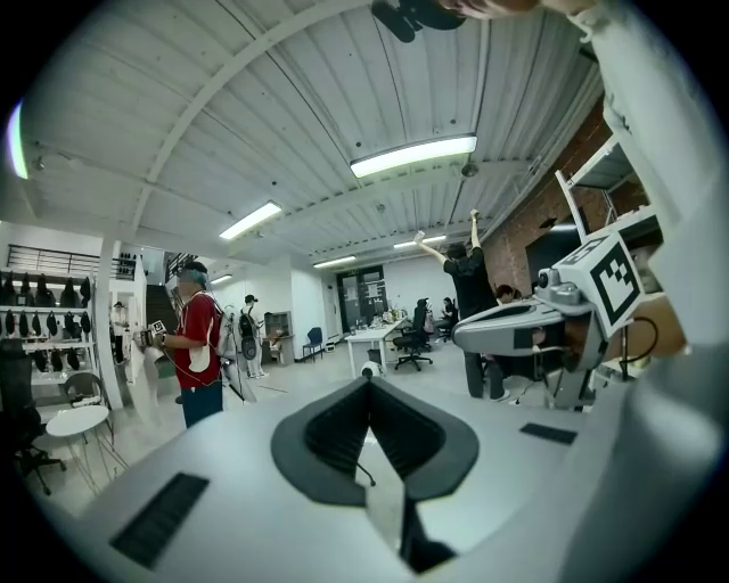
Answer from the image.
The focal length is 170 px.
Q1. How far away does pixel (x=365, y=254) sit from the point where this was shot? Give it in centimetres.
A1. 461.6cm

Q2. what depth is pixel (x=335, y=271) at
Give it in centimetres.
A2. 514.6cm

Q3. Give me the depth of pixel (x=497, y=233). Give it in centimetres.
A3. 312.3cm

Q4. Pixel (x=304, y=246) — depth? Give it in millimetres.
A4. 4101mm

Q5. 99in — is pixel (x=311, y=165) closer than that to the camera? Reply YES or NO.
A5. YES

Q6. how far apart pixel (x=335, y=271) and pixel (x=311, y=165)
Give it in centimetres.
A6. 354.7cm

